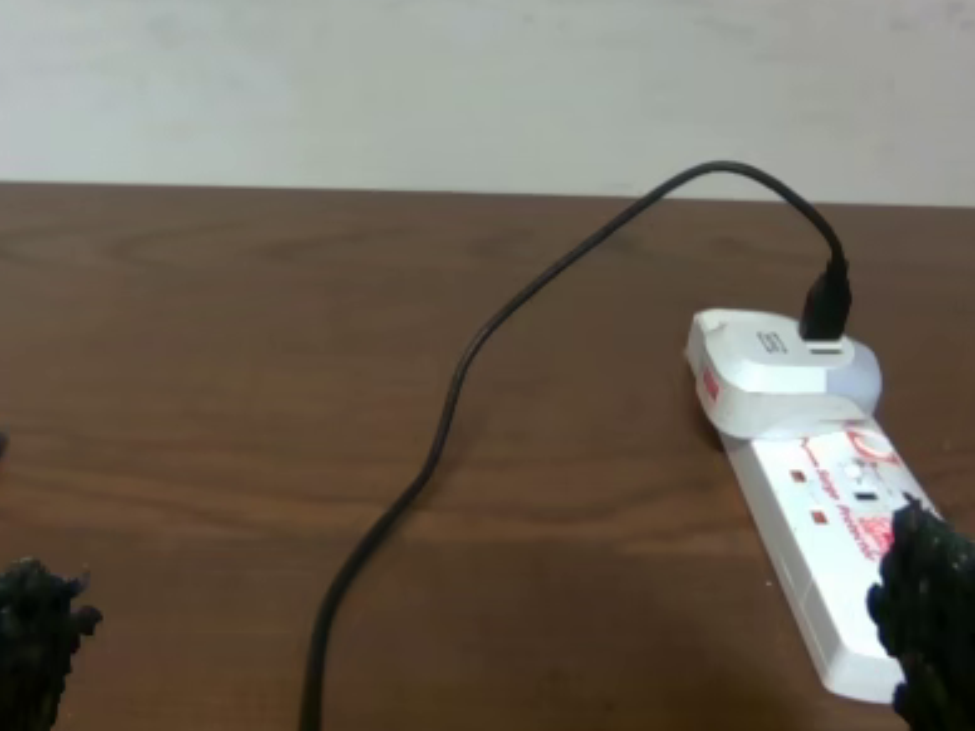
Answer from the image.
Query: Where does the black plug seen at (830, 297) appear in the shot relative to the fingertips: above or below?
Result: above
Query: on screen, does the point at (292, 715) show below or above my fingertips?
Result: below
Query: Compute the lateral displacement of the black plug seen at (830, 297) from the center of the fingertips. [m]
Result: 0.158 m right
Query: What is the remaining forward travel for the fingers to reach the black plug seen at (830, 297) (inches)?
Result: 9.4 in
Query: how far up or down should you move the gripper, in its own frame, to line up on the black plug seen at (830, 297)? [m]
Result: 0.061 m down
